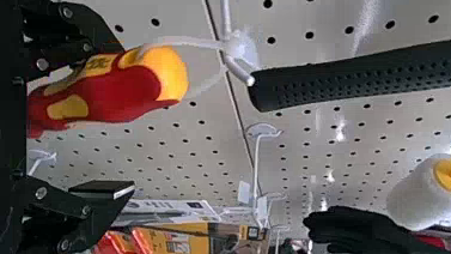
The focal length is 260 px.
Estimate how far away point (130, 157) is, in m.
0.34
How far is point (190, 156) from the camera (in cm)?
33.4
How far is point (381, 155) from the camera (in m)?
0.33
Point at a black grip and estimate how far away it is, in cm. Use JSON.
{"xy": [373, 70], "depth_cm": 12.0}
